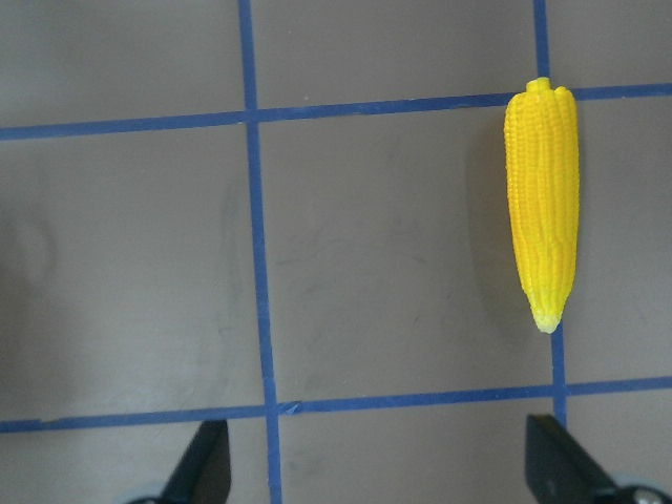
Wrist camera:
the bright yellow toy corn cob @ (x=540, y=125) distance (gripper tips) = 10.6 inches.
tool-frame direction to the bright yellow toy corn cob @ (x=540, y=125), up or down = Up.
